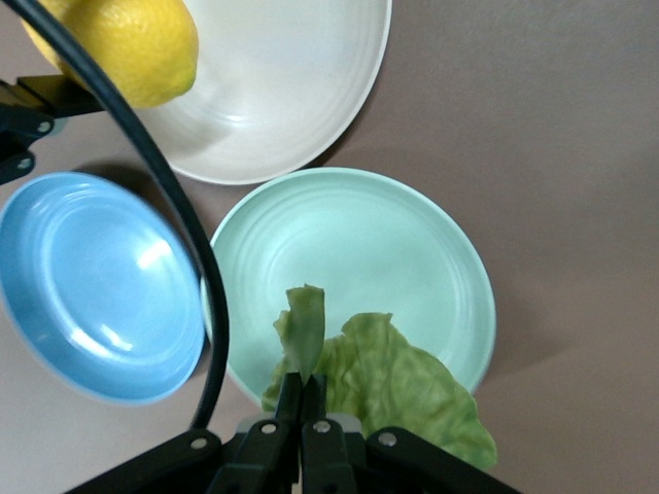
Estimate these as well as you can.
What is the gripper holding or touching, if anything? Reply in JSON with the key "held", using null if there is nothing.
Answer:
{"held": "lettuce leaf"}
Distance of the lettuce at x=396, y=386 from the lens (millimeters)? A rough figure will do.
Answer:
153mm
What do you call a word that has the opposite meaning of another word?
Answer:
An antonym
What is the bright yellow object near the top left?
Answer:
A lemon
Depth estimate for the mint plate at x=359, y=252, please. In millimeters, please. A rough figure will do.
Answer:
260mm
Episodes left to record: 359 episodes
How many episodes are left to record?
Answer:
359 episodes
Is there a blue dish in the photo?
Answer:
Yes, there is.
